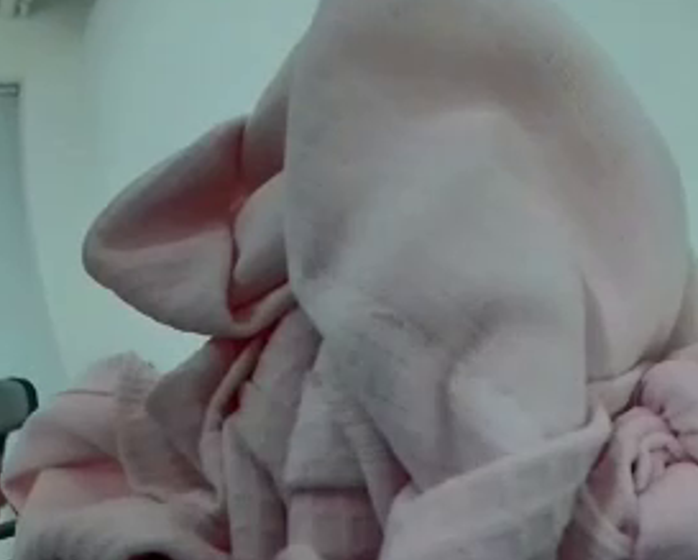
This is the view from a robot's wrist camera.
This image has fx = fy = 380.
Check which of pixel x=226, y=47 and pixel x=103, y=159 is farther from the camera.
pixel x=103, y=159
Relative to the camera, is pixel x=683, y=52 nearer than pixel x=272, y=6? Yes or no?
yes
Compute the norm of the vector from pixel x=93, y=297 to pixel x=226, y=47. Measure in millimetres.
1304mm
